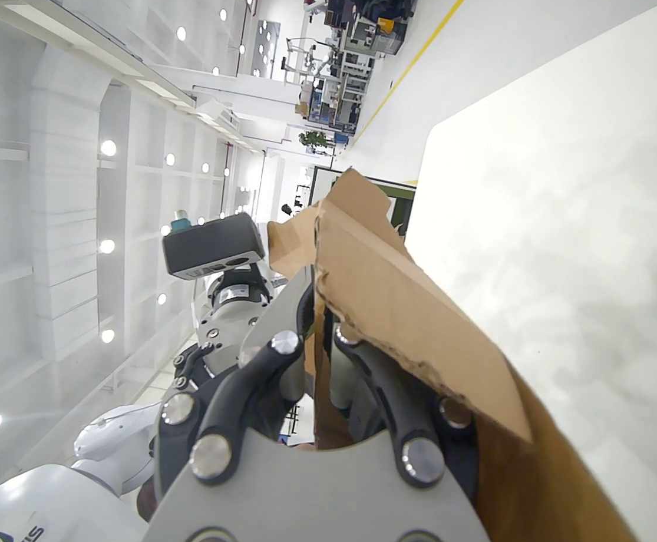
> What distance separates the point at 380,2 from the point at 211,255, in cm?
381.6 cm.
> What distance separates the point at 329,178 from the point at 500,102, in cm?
122.7 cm.
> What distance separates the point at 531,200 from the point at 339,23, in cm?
405.4 cm.
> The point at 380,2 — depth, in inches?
104.9 in.
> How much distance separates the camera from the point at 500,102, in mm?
361 mm.
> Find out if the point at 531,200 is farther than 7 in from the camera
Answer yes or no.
Yes.
